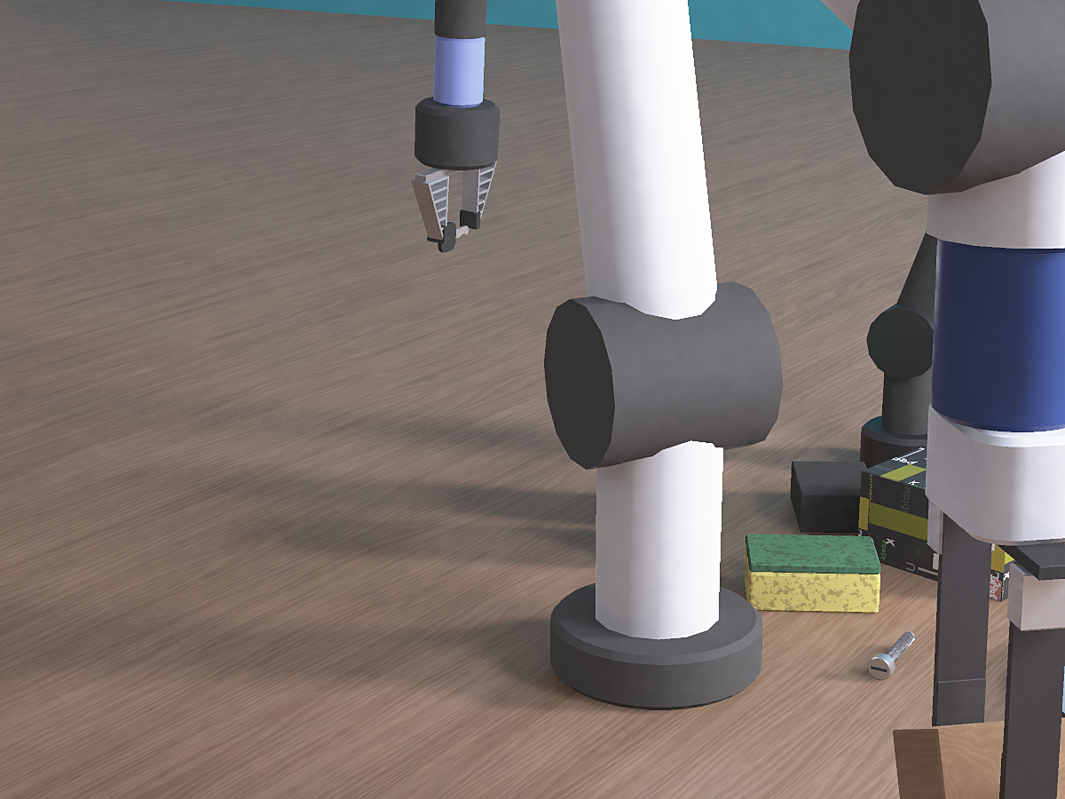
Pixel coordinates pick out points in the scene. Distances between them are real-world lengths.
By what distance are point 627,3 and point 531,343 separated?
839mm

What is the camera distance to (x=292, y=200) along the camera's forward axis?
2601mm

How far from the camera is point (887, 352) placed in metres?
1.483

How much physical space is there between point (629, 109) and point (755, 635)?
1.057 feet

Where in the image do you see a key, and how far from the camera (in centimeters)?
[452,236], 168.2 centimeters

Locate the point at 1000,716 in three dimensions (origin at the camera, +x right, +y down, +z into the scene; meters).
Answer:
(0.273, 0.185, 1.112)

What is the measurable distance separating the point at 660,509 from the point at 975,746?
313mm

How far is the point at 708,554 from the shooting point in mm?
1130

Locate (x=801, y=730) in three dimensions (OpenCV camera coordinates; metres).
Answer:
(0.155, 0.190, 1.096)

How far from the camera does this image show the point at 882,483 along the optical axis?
4.340ft

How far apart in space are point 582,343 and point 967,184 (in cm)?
36.8

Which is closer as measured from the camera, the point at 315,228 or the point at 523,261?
the point at 523,261

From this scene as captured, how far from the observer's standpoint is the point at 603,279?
1.098 m

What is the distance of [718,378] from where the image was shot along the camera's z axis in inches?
42.67

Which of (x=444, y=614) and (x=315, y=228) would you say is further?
(x=315, y=228)

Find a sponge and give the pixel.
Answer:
(812, 573)

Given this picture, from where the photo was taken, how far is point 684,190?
108.9 cm

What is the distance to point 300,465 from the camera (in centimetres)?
154.2
